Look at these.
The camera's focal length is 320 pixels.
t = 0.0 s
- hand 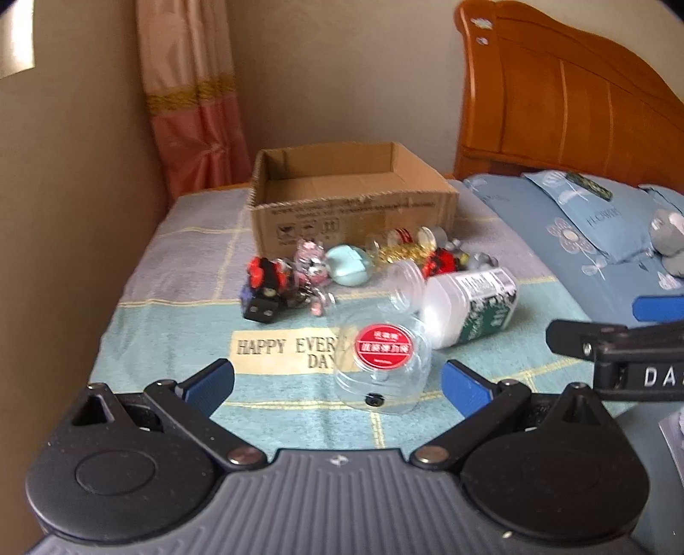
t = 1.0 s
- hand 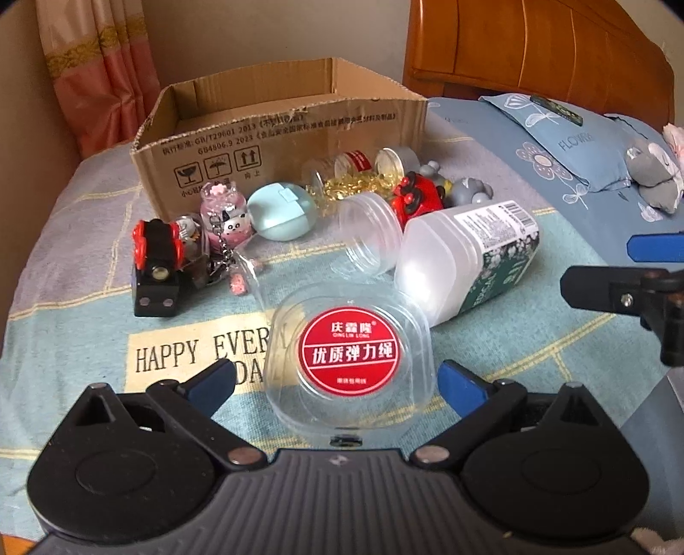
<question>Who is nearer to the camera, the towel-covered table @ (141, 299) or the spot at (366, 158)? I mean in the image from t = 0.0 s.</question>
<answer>towel-covered table @ (141, 299)</answer>
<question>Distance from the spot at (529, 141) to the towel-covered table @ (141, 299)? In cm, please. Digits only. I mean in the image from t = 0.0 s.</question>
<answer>107.3</answer>
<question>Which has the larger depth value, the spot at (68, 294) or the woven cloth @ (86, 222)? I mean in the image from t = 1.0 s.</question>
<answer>woven cloth @ (86, 222)</answer>
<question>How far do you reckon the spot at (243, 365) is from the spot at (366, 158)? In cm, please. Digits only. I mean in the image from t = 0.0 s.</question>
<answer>43.7</answer>
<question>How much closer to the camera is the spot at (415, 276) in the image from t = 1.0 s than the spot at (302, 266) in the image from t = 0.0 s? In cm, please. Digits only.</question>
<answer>15.1</answer>
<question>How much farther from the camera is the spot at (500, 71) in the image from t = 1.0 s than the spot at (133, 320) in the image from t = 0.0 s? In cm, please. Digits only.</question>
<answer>39.3</answer>
